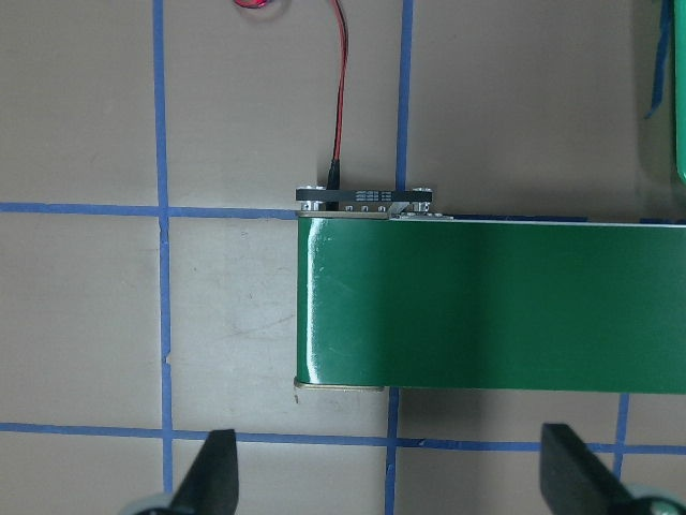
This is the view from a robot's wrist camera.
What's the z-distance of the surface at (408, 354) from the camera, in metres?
It's about 0.440 metres away.
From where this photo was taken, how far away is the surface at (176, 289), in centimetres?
That's 51.3 centimetres.
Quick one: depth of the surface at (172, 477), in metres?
The surface at (172, 477) sits about 0.539 metres away.
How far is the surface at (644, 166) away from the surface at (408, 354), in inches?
Straight line: 11.8 inches.
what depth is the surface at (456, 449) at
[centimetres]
About 52.8 centimetres.
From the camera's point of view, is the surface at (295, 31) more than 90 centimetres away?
No.
